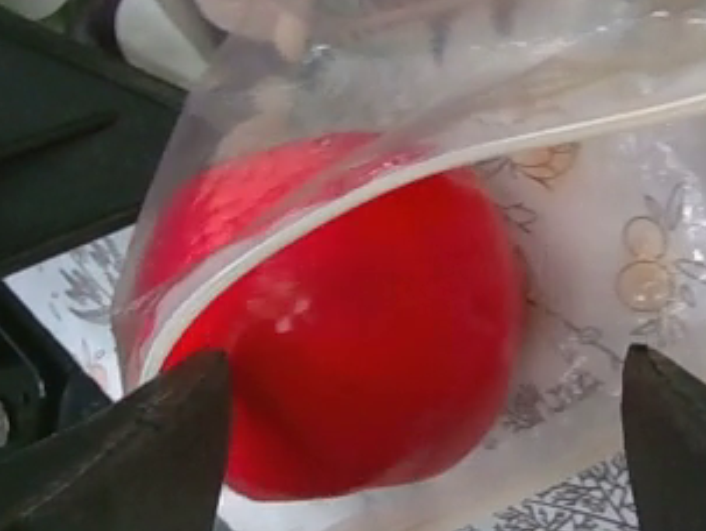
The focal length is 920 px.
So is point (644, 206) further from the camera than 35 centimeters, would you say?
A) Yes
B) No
B
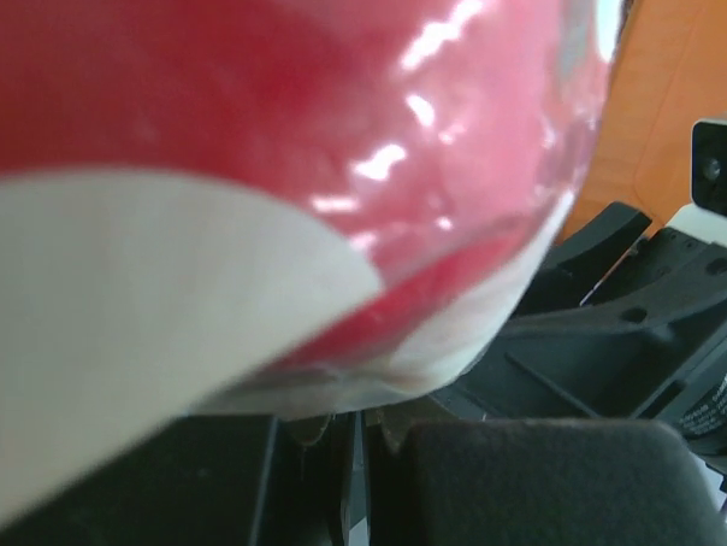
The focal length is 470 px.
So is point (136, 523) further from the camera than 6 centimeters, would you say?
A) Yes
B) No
B
